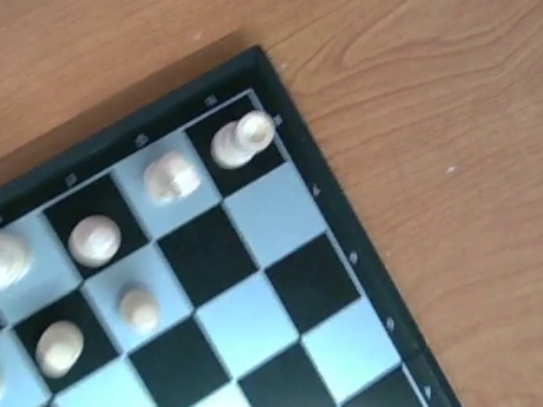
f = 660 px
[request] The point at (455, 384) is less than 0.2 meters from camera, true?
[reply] No
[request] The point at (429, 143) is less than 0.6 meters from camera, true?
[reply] Yes
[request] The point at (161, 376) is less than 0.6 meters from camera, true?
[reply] Yes
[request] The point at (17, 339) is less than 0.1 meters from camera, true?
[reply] No
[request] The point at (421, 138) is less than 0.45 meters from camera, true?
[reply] Yes
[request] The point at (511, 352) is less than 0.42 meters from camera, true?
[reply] Yes
